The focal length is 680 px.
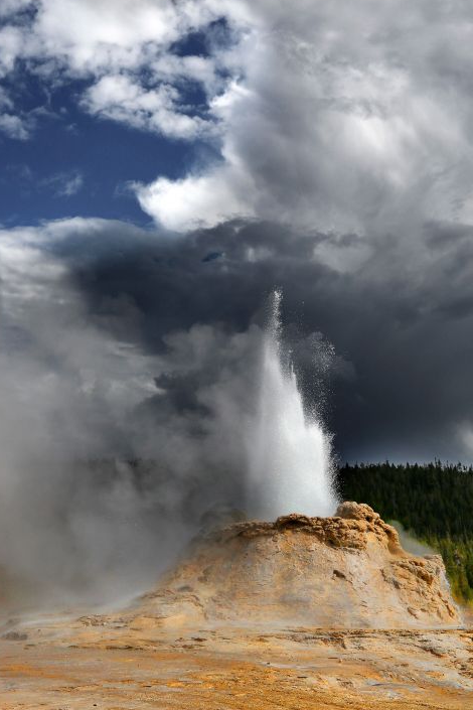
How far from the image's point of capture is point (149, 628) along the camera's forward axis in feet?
98.3

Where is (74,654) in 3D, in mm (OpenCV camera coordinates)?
(-6086, 11346, 26717)

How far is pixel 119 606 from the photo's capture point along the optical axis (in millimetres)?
35091

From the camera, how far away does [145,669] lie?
23.5 metres

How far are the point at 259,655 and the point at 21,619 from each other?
51.8 ft

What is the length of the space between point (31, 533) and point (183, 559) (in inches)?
985

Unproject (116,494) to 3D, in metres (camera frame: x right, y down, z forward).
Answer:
(-9.78, 11.52, 56.72)

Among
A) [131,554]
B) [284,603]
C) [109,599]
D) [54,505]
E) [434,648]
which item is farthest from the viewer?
[54,505]

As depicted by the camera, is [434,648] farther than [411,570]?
No

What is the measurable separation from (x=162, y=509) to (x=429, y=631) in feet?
99.9

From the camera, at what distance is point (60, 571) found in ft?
172

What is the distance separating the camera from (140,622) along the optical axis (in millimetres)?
30585

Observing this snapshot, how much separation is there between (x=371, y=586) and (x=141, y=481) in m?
30.1

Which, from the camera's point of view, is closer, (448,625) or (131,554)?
(448,625)

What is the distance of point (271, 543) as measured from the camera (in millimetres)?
34805

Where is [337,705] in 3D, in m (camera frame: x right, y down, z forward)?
(2.85, 9.84, 19.59)

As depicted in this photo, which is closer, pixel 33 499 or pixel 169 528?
pixel 169 528

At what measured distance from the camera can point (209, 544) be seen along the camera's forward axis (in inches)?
1460

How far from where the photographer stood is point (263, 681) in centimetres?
2159

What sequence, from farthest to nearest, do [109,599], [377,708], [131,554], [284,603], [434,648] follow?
[131,554], [109,599], [284,603], [434,648], [377,708]

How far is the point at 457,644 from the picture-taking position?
26.8m

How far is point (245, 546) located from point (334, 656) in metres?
10.2

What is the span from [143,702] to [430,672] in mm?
11601
